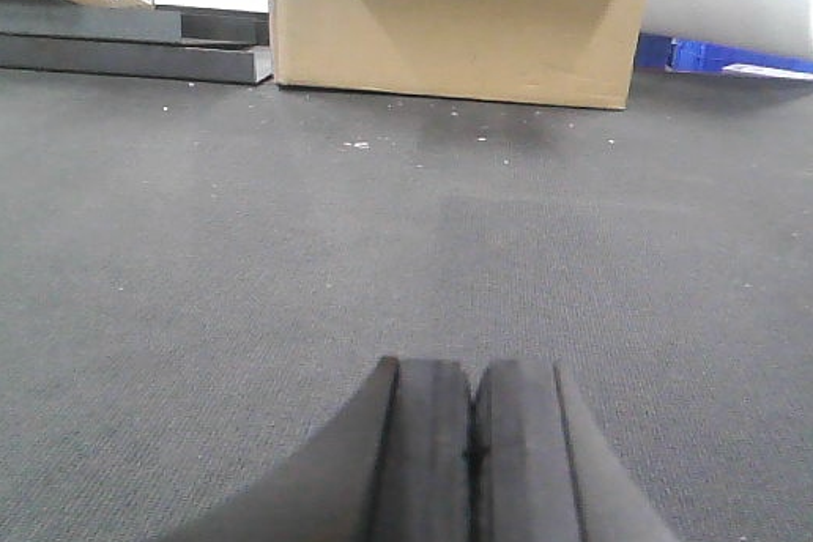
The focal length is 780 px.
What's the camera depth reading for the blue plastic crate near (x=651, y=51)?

approx. 1304 mm

